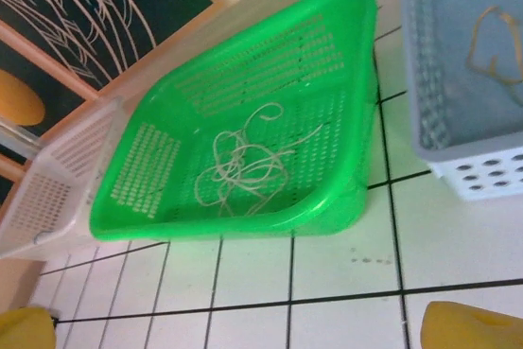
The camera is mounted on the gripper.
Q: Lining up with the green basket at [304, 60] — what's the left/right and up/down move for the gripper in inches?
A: Right: 3.4 inches, up: 0.4 inches
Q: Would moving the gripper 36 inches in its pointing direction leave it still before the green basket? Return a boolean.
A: False
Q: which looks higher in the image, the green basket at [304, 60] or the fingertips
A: The green basket at [304, 60]
